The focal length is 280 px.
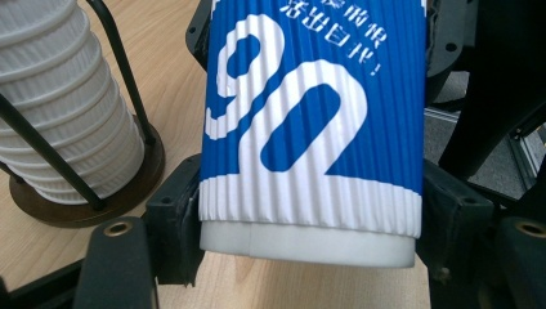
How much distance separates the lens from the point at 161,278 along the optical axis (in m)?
0.069

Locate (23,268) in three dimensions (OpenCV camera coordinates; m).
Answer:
(-0.161, 0.073, 0.179)

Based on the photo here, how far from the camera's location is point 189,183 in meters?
0.076

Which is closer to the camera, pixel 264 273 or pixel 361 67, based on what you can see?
pixel 361 67

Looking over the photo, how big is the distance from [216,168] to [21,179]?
0.712 ft

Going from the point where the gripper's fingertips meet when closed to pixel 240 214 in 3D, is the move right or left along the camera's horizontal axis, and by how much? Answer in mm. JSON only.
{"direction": "left", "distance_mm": 16}

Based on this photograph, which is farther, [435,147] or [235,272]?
[435,147]

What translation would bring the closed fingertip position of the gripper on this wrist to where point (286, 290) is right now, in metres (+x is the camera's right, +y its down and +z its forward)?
(-0.001, 0.083, 0.071)

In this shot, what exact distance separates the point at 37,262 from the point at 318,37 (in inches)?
8.88

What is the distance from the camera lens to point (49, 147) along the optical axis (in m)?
0.143

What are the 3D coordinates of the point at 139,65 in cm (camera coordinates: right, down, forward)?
(-15.0, -10.1, 31.2)

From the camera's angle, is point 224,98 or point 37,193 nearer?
point 224,98

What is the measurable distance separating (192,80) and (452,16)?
0.261 m

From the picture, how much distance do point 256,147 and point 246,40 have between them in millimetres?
24

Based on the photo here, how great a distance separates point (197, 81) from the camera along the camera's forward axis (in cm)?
30.5

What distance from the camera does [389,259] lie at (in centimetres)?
5.6

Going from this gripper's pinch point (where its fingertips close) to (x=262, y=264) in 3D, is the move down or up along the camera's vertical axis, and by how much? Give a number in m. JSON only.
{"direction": "down", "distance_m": 0.069}

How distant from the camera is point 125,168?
200mm

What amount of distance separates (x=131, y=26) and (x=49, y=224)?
0.271m

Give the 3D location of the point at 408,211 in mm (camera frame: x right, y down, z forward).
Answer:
(28, 12, 58)

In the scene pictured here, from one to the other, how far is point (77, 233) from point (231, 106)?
19.7 cm

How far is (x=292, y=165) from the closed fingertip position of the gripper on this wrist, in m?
0.058

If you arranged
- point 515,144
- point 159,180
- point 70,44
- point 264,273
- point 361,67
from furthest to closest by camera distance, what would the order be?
1. point 515,144
2. point 159,180
3. point 264,273
4. point 70,44
5. point 361,67

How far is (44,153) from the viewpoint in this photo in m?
0.143

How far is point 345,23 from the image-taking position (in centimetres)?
5.9

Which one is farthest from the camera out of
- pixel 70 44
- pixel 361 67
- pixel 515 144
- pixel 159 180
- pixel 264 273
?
pixel 515 144

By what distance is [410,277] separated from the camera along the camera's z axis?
0.195 meters
